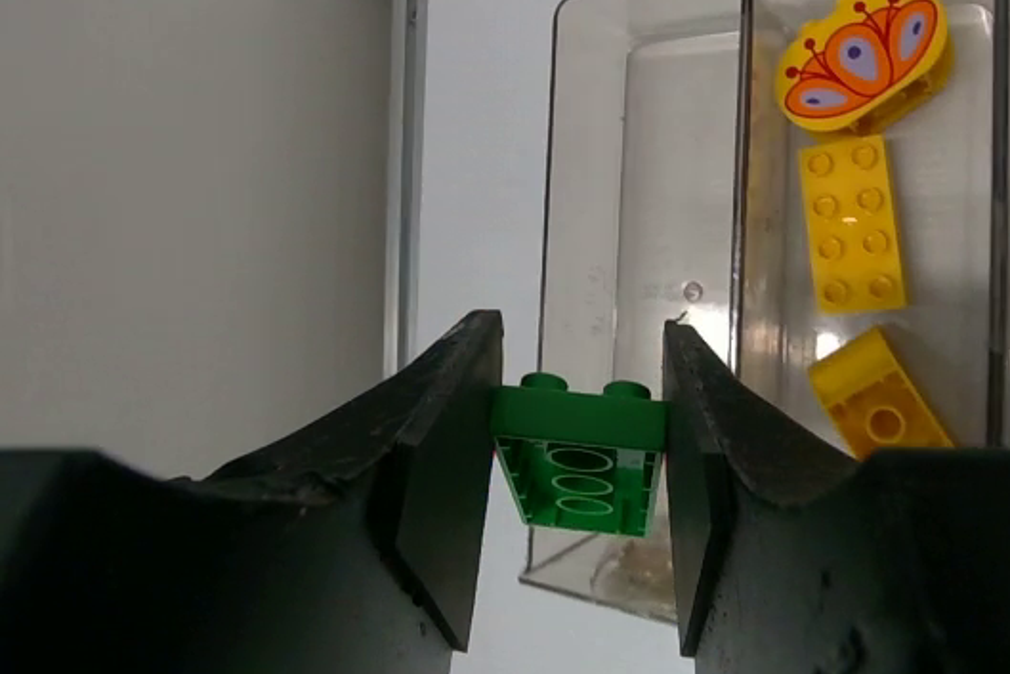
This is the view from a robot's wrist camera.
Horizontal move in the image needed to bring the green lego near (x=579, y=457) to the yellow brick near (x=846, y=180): right.
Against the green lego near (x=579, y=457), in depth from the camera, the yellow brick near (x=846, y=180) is farther.
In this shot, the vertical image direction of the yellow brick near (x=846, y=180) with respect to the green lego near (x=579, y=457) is up.
